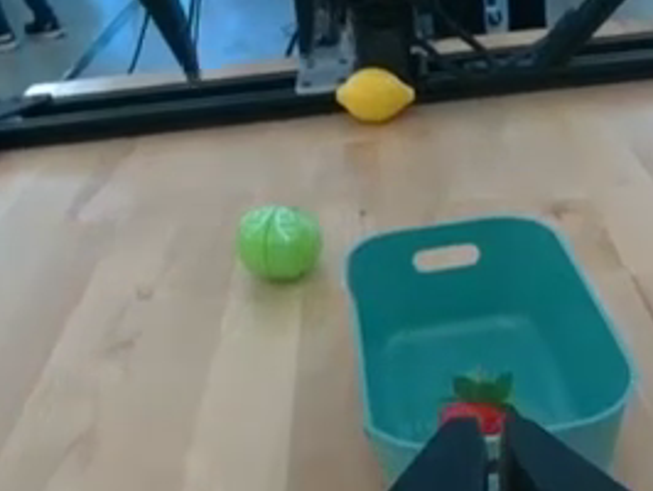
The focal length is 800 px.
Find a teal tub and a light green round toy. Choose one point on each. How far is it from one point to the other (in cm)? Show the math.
Teal tub: at (475, 300), depth ≈ 40.5 cm
Light green round toy: at (278, 229), depth ≈ 44.8 cm
Offset across the image ≈ 11.5 cm
Depth offset = 44.8 - 40.5 = 4.3 cm
Total distance = √(offset across the image² + depth offset²) = √(11.5² + 4.3²) = 12.3 cm
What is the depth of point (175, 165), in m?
0.617
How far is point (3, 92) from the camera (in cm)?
333.1
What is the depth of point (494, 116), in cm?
64.3
